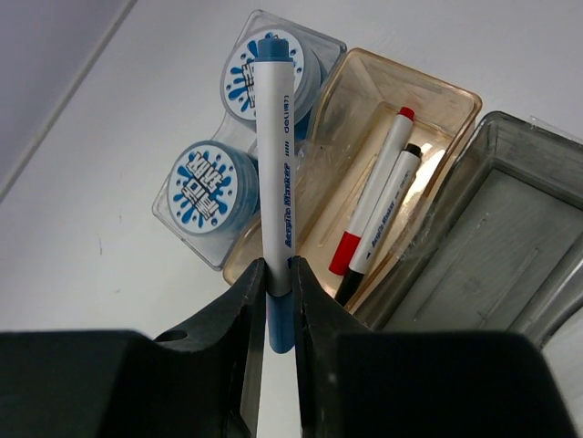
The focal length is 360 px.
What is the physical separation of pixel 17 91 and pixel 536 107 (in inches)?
21.29

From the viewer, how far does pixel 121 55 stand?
0.410 metres

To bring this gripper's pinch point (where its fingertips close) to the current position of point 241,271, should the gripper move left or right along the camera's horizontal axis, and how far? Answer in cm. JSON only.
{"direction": "left", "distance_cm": 2.8}

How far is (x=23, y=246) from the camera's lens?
1.510 feet

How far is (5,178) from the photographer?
1.676ft

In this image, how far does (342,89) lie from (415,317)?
15.1cm

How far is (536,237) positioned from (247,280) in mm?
181

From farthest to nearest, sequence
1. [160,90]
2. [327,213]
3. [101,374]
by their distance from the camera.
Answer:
1. [160,90]
2. [327,213]
3. [101,374]

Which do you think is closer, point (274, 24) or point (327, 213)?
point (274, 24)

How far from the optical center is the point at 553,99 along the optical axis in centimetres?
21.3

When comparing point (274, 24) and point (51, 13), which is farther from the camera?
point (51, 13)

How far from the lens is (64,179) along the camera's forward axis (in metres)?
0.435

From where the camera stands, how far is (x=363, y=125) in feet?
0.858

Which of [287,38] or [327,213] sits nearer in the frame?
[287,38]

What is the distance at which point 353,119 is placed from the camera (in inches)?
10.05

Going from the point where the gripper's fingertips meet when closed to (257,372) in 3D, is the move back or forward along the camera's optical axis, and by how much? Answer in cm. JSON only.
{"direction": "back", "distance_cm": 4.5}

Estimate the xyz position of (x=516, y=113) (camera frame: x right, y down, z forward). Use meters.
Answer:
(0.138, -0.067, 0.221)

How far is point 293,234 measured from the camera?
0.472 feet

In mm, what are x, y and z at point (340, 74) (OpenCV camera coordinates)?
(27, -85, 207)

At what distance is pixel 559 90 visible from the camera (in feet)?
0.696

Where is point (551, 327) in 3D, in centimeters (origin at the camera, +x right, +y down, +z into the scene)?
(14.6, 5.9, 20.1)

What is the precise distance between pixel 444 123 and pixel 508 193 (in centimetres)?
5.8

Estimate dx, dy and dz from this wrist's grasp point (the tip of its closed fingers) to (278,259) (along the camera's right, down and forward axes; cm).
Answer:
(-0.1, -0.4, -0.7)

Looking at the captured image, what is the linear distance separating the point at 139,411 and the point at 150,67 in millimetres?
418

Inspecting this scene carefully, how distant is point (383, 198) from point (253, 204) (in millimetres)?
87

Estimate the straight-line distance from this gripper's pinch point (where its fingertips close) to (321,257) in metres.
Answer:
0.123

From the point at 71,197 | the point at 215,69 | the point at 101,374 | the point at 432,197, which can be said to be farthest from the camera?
the point at 71,197
